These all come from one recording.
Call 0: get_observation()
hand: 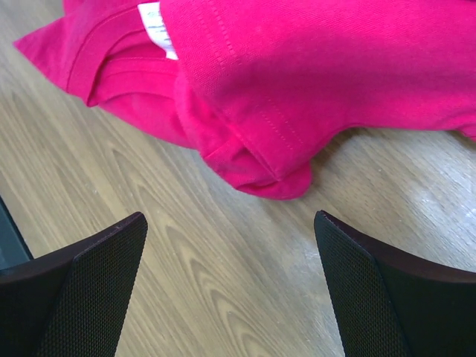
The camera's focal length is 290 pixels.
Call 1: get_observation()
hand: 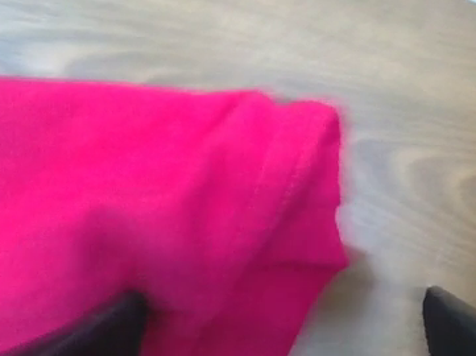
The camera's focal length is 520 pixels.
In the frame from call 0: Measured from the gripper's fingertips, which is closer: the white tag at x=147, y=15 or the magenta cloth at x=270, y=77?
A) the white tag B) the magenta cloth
B
